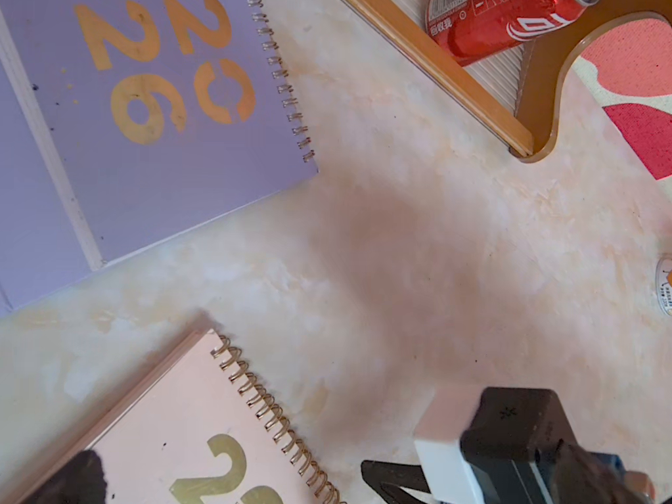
Need depth of pixel 330,87 from the camera. Use a full sentence.
In camera coordinates, pixel 330,87 has a depth of 11.9 inches.
Pixel 32,14 and pixel 228,446: which is further from the camera? Use a full sentence.
From the camera's viewpoint, the farther of pixel 32,14 and pixel 228,446 is pixel 228,446.
checking depth order, pixel 224,359 or pixel 39,280 nearer the camera? Use a full sentence.
Of pixel 224,359 and pixel 39,280, nearest the camera position is pixel 39,280.
